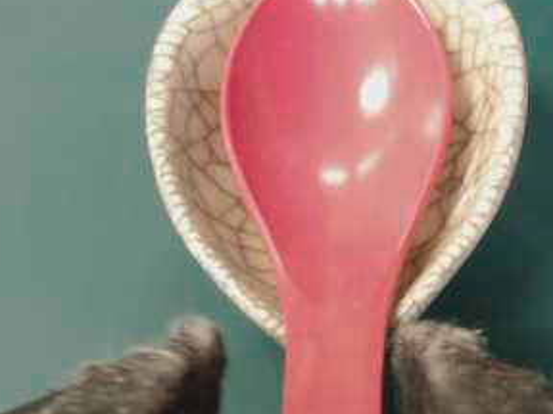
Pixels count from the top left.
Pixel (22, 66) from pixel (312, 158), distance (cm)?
That's roughly 7.6 cm.
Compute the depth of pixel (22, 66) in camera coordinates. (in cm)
25.5 cm, roughly.
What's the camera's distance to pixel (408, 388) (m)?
The camera is 0.146 m from pixel (408, 388).
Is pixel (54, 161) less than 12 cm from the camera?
no
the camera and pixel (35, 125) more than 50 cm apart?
no
